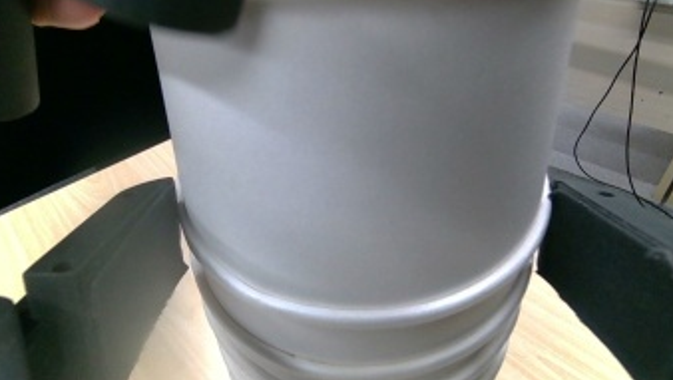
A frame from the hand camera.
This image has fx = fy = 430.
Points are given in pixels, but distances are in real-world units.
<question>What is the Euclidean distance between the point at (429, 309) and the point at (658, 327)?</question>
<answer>4 cm.</answer>
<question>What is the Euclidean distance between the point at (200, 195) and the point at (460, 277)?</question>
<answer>4 cm.</answer>
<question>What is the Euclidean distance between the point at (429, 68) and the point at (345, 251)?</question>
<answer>3 cm.</answer>
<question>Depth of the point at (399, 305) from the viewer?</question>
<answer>7 cm.</answer>
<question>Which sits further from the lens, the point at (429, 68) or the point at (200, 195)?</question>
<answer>The point at (200, 195).</answer>
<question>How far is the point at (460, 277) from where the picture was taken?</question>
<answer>7 cm.</answer>
